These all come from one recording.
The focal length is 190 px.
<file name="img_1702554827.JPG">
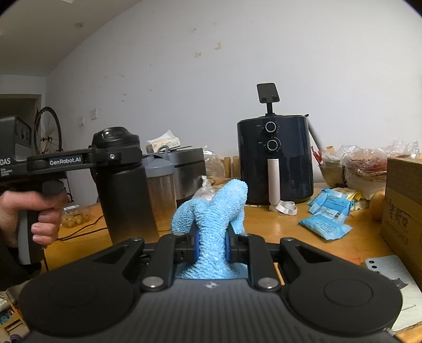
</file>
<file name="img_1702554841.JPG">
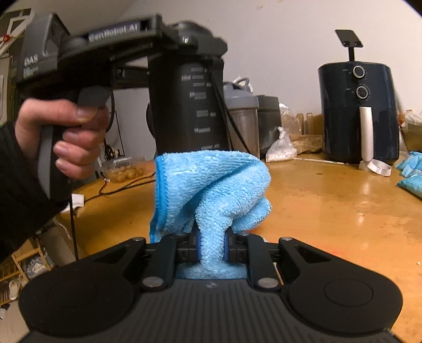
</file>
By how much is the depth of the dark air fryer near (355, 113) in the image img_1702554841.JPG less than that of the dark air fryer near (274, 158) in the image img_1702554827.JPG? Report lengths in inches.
7.6 inches.

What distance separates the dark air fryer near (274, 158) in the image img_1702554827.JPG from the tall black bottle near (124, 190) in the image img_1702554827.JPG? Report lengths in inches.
Approximately 18.6 inches.

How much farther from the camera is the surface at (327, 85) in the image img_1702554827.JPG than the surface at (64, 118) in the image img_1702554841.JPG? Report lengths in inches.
27.5 inches.

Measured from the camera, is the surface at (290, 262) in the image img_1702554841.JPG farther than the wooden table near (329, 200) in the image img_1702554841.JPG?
No.

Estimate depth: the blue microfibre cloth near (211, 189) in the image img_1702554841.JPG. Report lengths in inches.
Approximately 4.5 inches.

